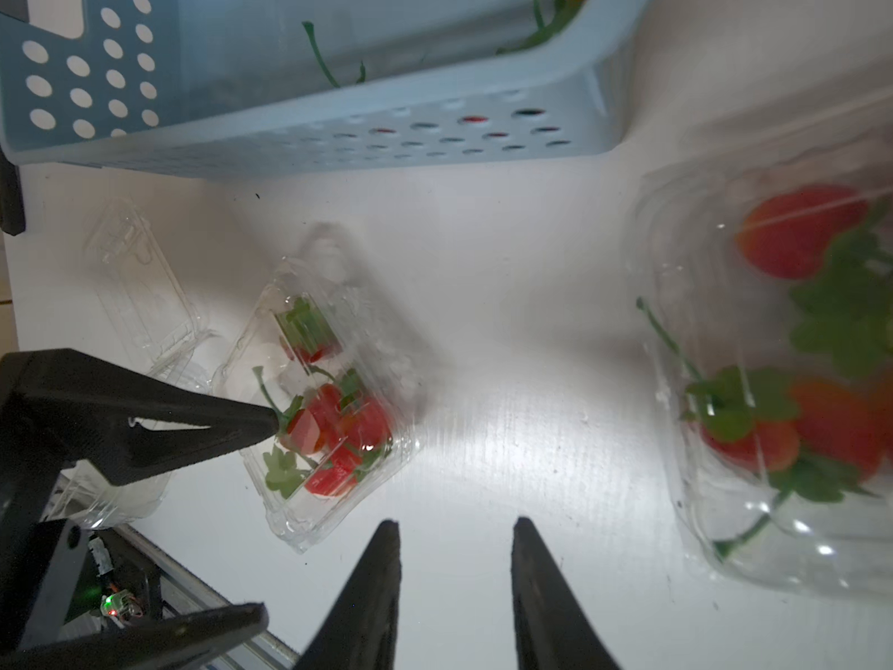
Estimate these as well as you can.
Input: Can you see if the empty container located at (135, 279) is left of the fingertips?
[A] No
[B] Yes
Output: B
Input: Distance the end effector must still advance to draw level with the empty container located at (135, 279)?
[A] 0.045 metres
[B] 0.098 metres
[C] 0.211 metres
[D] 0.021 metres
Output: C
